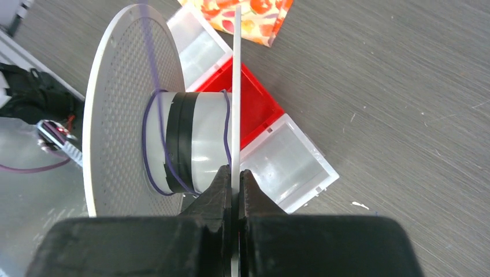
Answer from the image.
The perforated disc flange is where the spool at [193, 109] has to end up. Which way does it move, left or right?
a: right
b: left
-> b
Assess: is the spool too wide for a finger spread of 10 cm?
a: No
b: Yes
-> a
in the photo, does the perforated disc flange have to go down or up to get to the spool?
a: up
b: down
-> a
